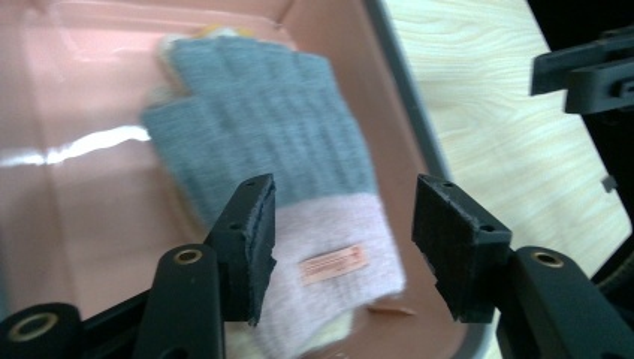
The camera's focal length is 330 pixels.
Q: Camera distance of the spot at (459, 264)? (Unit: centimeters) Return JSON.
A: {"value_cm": 7.7}
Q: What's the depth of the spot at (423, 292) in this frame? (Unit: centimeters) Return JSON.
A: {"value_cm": 20.3}
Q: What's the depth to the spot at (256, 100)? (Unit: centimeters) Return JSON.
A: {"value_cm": 16.5}
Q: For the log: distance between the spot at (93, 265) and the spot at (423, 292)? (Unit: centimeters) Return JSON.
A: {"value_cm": 18.8}
